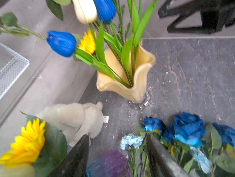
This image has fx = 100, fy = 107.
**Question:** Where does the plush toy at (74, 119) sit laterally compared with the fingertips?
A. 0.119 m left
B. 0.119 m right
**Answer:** A

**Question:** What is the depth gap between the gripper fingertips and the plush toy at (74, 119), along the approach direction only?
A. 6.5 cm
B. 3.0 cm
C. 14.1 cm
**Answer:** C

